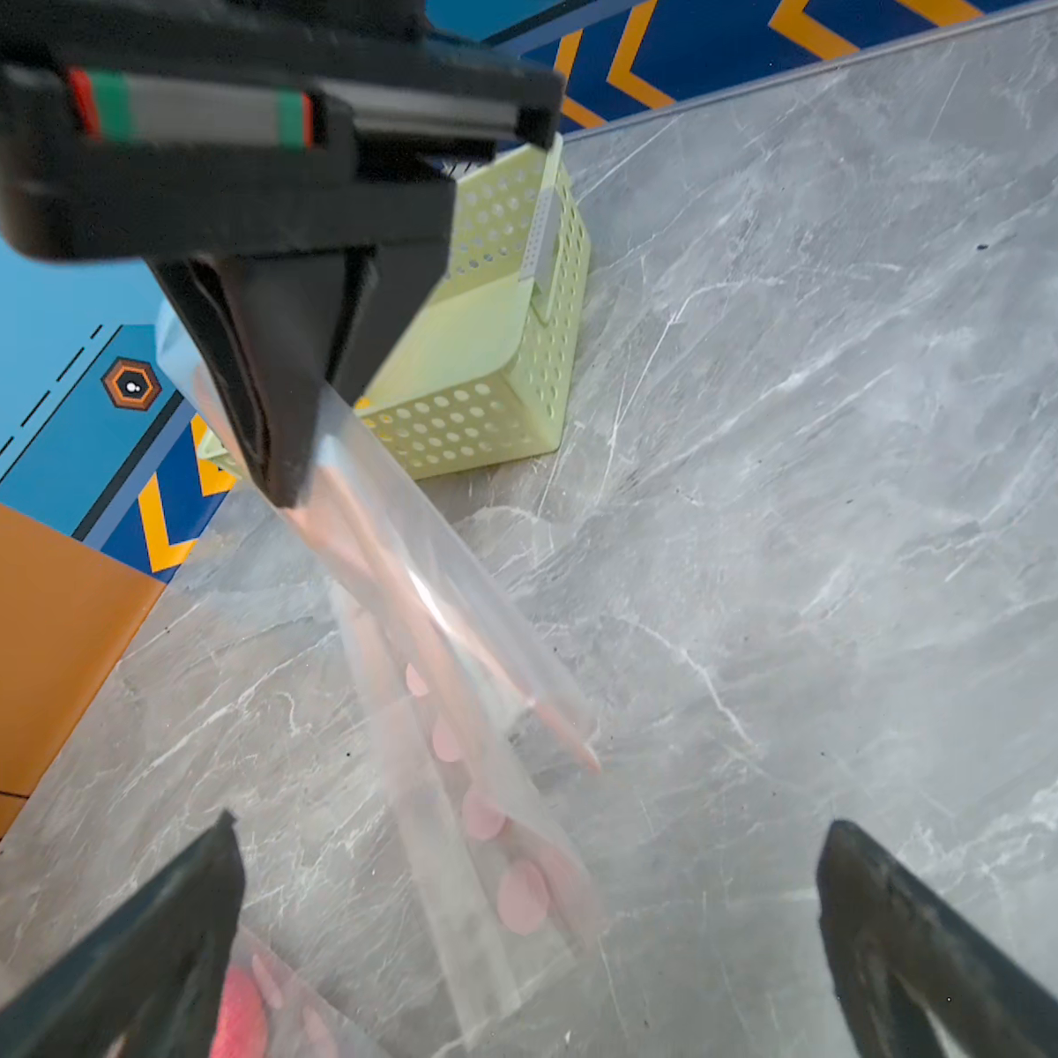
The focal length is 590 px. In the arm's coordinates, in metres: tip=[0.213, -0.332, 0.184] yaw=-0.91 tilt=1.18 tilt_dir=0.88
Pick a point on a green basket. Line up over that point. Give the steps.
Green basket: pixel (461, 406)
Where the gripper would land: (756, 934)
Gap right in the picture ≈ -0.100 m
Gap up in the picture ≈ 0.243 m
Picture right, in the arm's axes = (cos(yaw), sin(yaw)) = (cos(-0.91), sin(-0.91)) = (0.614, -0.790)
Picture up, in the arm's axes = (-sin(yaw), cos(yaw)) = (0.790, 0.614)
Move = gap right × picture right + gap up × picture up = -0.100 × (0.614, -0.790) + 0.243 × (0.790, 0.614) = (0.131, 0.228) m
Target = tip + move = (0.213, -0.332) + (0.131, 0.228) = (0.344, -0.104) m
Distance to move = √(0.131² + 0.228²) = 0.263 m
Lined up before moving (within 0.02 m)? 0.263 ≥ 0.02, so no
